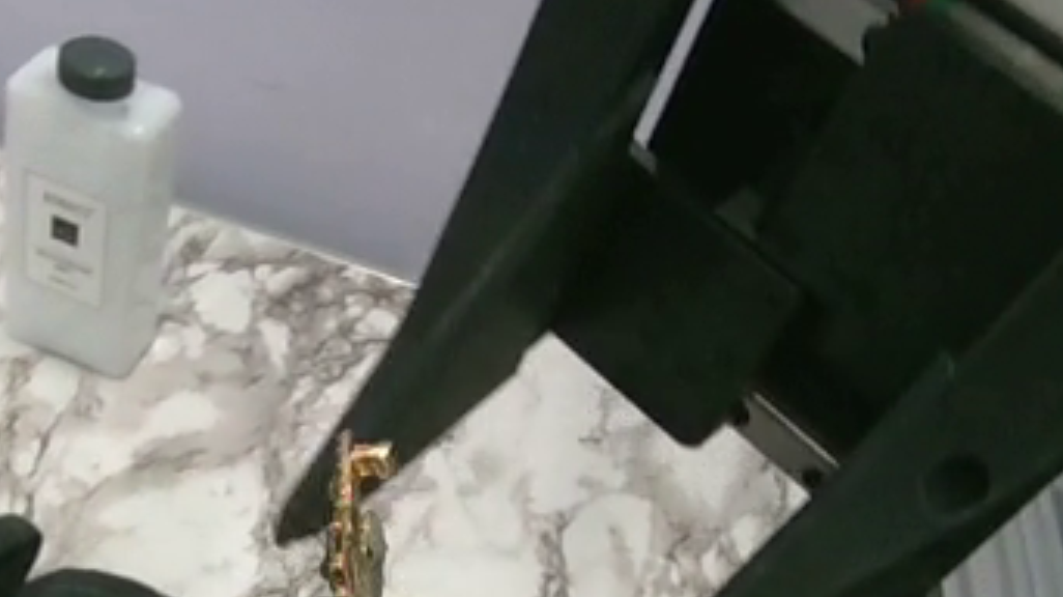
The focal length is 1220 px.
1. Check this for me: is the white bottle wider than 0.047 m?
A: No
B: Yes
B
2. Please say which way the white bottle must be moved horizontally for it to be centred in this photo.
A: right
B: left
A
